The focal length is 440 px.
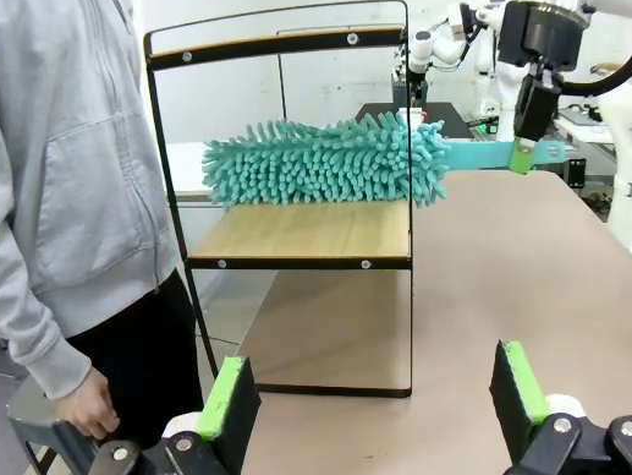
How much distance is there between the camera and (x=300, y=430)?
0.394 metres

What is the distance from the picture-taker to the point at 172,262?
71.4cm

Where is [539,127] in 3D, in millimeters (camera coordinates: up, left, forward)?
(103, -207, 366)

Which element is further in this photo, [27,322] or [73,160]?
[73,160]

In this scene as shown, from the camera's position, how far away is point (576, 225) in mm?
730

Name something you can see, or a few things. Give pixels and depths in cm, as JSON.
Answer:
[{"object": "fluffy duster", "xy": [328, 160], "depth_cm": 42.9}, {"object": "person", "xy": [47, 147], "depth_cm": 47.5}, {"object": "shelf", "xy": [303, 234], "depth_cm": 41.0}]

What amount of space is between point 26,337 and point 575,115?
8.416ft

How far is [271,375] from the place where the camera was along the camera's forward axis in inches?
18.55

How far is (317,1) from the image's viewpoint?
3163 mm

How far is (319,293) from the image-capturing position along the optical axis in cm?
62.0

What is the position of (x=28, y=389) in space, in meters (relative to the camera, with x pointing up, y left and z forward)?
(-0.448, 0.872, 1.082)

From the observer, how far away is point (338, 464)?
35.0 centimetres

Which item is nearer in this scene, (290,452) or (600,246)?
(290,452)

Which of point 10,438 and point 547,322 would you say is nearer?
point 547,322

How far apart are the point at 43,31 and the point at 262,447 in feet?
1.742

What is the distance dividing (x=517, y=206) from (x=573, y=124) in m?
1.523

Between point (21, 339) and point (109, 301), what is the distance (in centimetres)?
15.5

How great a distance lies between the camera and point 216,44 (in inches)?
12.20
